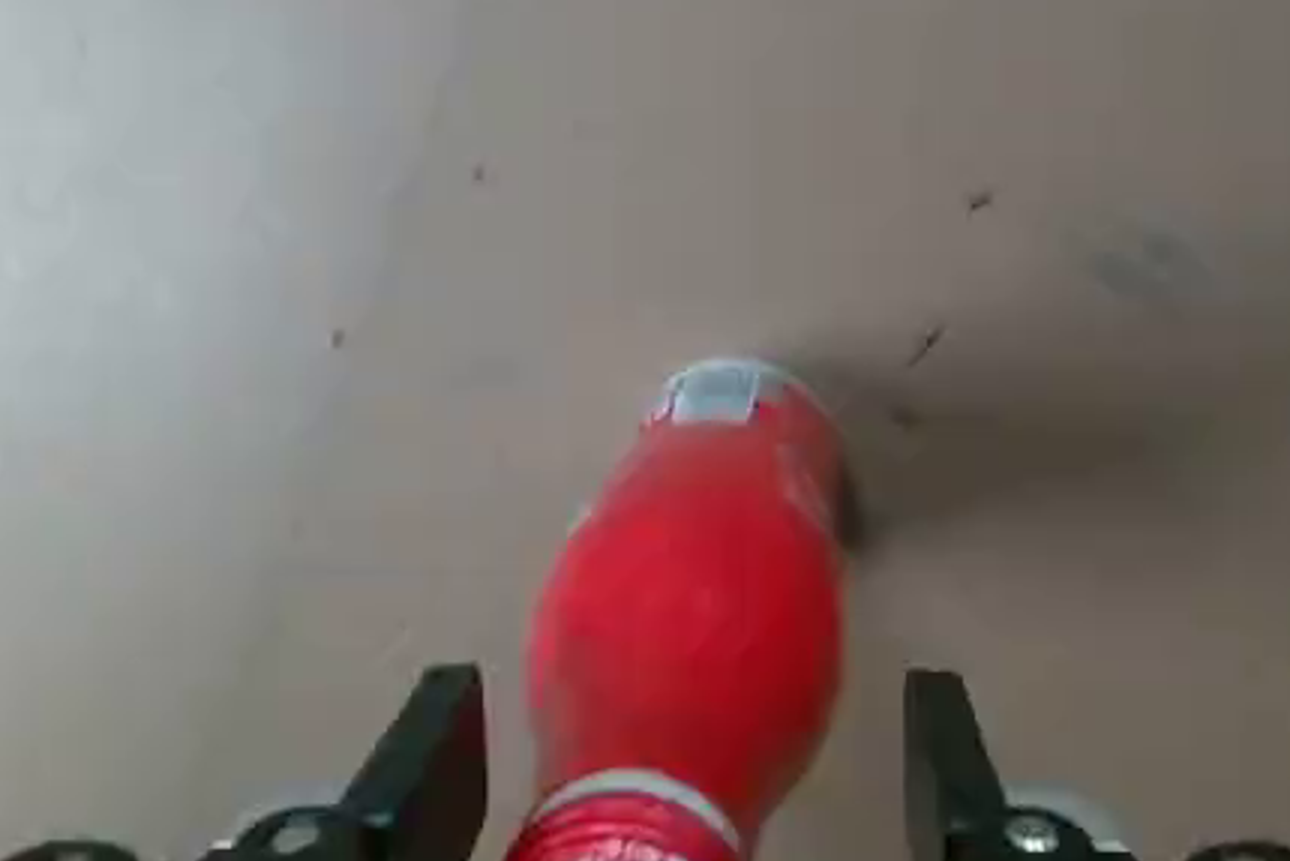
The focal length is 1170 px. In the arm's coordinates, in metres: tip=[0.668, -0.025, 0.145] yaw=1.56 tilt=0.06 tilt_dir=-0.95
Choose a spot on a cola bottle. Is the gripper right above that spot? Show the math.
Cola bottle: at (691, 604)
Going straight down, the gripper lands at: (700, 711)
Offset right in the picture ≈ -0.002 m
Offset up in the picture ≈ 0.011 m
Picture right, in the arm's axes = (cos(yaw), sin(yaw)) = (cos(1.56), sin(1.56)) = (0.011, 1.000)
Picture up, in the arm's axes = (-sin(yaw), cos(yaw)) = (-1.000, 0.011)
Move = offset right · picture right + offset up · picture up = -0.002 · (0.011, 1.000) + 0.011 · (-1.000, 0.011) = (-0.011, -0.002) m
New position = tip + move = (0.668, -0.025) + (-0.011, -0.002) = (0.657, -0.027) m
Length of the move = √((-0.011)² + (-0.002)²) = 0.011 m
Lined up (within 0.02 m)? 0.011 < 0.02, so yes
